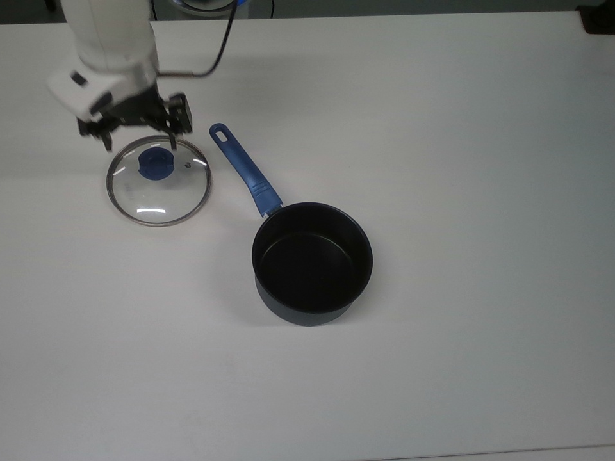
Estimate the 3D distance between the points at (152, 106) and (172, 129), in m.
0.069
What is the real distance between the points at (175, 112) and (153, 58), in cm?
11.0
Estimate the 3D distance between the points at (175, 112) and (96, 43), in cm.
17.8
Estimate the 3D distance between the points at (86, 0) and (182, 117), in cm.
24.3
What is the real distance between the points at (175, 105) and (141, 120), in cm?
4.9
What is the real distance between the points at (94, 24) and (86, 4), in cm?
2.4
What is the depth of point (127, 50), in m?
0.612
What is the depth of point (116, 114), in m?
0.716
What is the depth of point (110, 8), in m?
0.552
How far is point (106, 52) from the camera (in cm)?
60.8
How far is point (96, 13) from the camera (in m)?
0.555
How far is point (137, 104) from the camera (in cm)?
70.2
